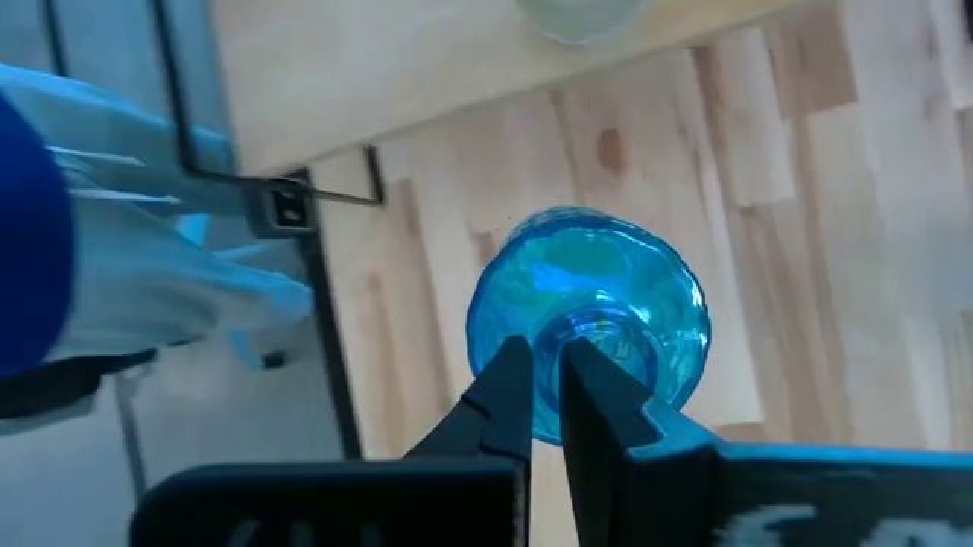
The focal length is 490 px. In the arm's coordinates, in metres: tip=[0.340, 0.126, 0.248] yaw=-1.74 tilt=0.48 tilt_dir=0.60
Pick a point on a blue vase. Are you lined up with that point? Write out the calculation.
Blue vase: pixel (586, 278)
Where the gripper would land: (636, 293)
Error right in the image ~ 0.007 m (measured parallel to the ground, though from here the point appears left of the landing spot)
Error up in the image ~ 0.016 m
Image right, in the arm's axes = (cos(yaw), sin(yaw)) = (cos(-1.74), sin(-1.74)) = (-0.168, -0.986)
Image up, in the arm's axes = (-sin(yaw), cos(yaw)) = (0.986, -0.168)
Move = error right * image right + error up * image up = 0.007 * (-0.168, -0.986) + 0.016 * (0.986, -0.168) = (0.015, -0.010) m
New position = tip + move = (0.340, 0.126) + (0.015, -0.010) = (0.355, 0.116) m
Distance to move = sqrt(0.015**2 + (-0.010)**2) = 0.018 m
Lined up (within 0.02 m)? 0.018 < 0.02, so yes
